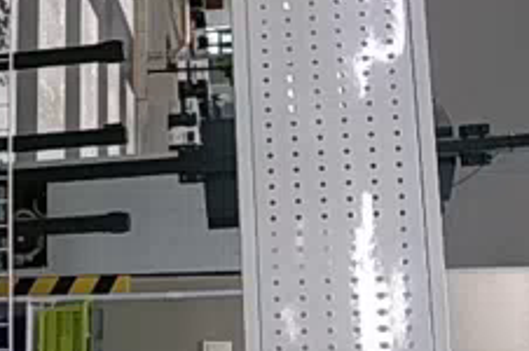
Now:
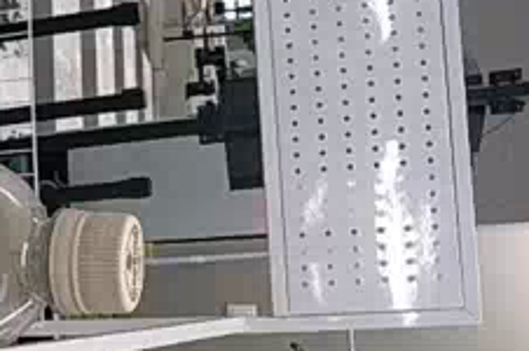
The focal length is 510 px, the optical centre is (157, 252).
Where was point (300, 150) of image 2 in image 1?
[277, 214]
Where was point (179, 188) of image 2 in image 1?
[157, 222]
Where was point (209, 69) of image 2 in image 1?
[191, 101]
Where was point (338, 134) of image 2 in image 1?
[314, 199]
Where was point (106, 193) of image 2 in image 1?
[83, 226]
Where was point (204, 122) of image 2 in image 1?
[184, 162]
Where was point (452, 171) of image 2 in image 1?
[425, 240]
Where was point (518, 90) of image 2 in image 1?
[486, 143]
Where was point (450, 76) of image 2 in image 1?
[423, 147]
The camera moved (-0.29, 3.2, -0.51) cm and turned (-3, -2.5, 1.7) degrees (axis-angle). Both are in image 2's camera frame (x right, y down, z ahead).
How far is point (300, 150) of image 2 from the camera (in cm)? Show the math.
Match in image 1: (277, 214)
Lens distortion: small
With the camera's turn undone = (277, 214) rotated by (3, 2.5, -1.7) degrees = (300, 182)
Parallax in y = 182 − 150 = 32 px
Pixels from centre = 182 − 252 = -70 px
Depth = (focal length × move down − pixels from centre × move ahead) ÷ parallax = (510 × 3.2 − (-70) × (-0.51)) ÷ 32 = (1632 − 35.7) ÷ 32 = 1596.3 ÷ 32 = 49.9 cm
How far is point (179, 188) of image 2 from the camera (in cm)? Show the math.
Match in image 1: (157, 222)
Lens distortion: small
With the camera's turn undone = (157, 222) rotated by (3, 2.5, -1.7) degrees = (178, 195)
Parallax in y = 195 − 188 = 7 px, too small to triangulate
Estimated depth ≈ 221.7 cm
